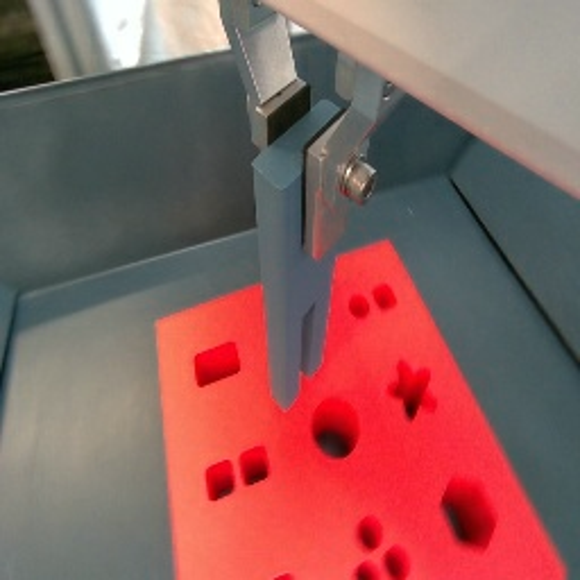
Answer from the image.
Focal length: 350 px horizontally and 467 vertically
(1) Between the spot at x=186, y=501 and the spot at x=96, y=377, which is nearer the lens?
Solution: Looks like the spot at x=186, y=501.
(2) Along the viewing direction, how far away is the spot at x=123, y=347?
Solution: Depth: 0.354m.
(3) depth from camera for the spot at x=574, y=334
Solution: 0.339m.
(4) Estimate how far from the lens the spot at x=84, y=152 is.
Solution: About 0.338m from the camera.
